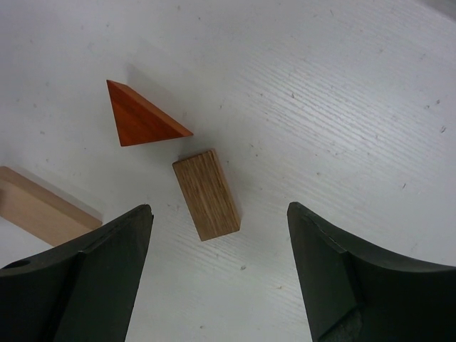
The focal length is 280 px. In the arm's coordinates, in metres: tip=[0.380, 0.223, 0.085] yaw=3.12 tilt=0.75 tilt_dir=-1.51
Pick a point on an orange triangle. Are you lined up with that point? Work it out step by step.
Orange triangle: at (141, 122)
Going straight down, the gripper lands at: (226, 193)
Offset right in the image ≈ -0.050 m
Offset up in the image ≈ 0.047 m
Image right, in the arm's axes = (cos(yaw), sin(yaw)) = (cos(3.12), sin(3.12)) = (-1.000, 0.022)
Image up, in the arm's axes = (-sin(yaw), cos(yaw)) = (-0.022, -1.000)
Move = offset right · image right + offset up · image up = -0.050 · (-1.000, 0.022) + 0.047 · (-0.022, -1.000) = (0.049, -0.048) m
Target = tip + move = (0.380, 0.223) + (0.049, -0.048) = (0.429, 0.175) m
Distance to move = √(0.049² + (-0.048)²) = 0.069 m
Lined up (within 0.02 m)? 0.069 ≥ 0.02, so no
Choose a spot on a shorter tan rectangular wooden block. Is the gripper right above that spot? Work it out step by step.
Shorter tan rectangular wooden block: at (200, 176)
Going straight down, the gripper lands at: (226, 193)
Offset right in the image ≈ -0.017 m
Offset up in the image ≈ 0.012 m
Image right, in the arm's axes = (cos(yaw), sin(yaw)) = (cos(3.12), sin(3.12)) = (-1.000, 0.022)
Image up, in the arm's axes = (-sin(yaw), cos(yaw)) = (-0.022, -1.000)
Move = offset right · image right + offset up · image up = -0.017 · (-1.000, 0.022) + 0.012 · (-0.022, -1.000) = (0.017, -0.012) m
Target = tip + move = (0.380, 0.223) + (0.017, -0.012) = (0.397, 0.211) m
Distance to move = √(0.017² + (-0.012)²) = 0.021 m
Lined up (within 0.02 m)? 0.021 ≥ 0.02, so no
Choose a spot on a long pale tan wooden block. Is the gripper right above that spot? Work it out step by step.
Long pale tan wooden block: at (29, 206)
Going straight down, the gripper lands at: (226, 193)
Offset right in the image ≈ -0.145 m
Offset up in the image ≈ -0.011 m
Image right, in the arm's axes = (cos(yaw), sin(yaw)) = (cos(3.12), sin(3.12)) = (-1.000, 0.022)
Image up, in the arm's axes = (-sin(yaw), cos(yaw)) = (-0.022, -1.000)
Move = offset right · image right + offset up · image up = -0.145 · (-1.000, 0.022) + (-0.011) · (-0.022, -1.000) = (0.145, 0.008) m
Target = tip + move = (0.380, 0.223) + (0.145, 0.008) = (0.525, 0.231) m
Distance to move = √(0.145² + 0.008²) = 0.145 m
Lined up (within 0.02 m)? 0.145 ≥ 0.02, so no
